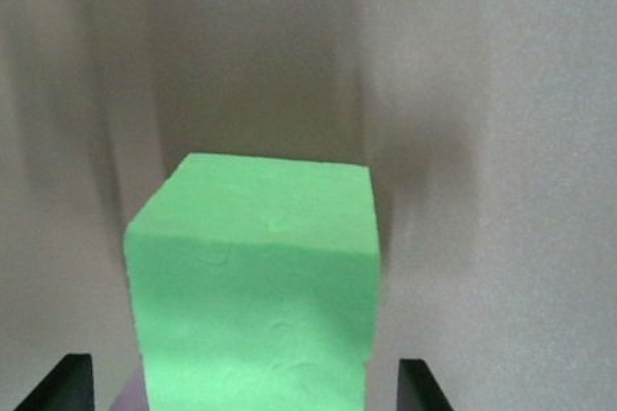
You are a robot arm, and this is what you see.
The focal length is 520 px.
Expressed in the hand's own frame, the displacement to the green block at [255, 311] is 5 mm right, 37 mm up and 39 mm back.
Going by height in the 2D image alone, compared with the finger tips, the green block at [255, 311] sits higher.
